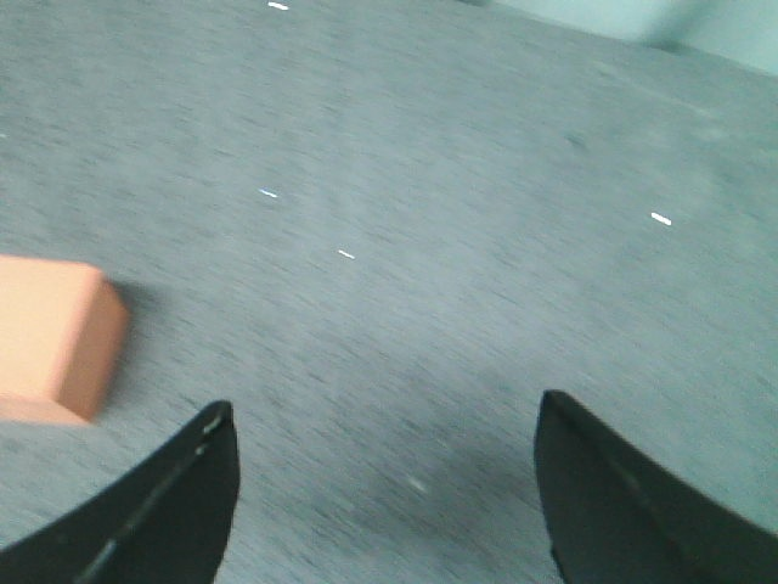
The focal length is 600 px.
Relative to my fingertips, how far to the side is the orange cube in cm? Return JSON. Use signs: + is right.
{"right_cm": -14.2}

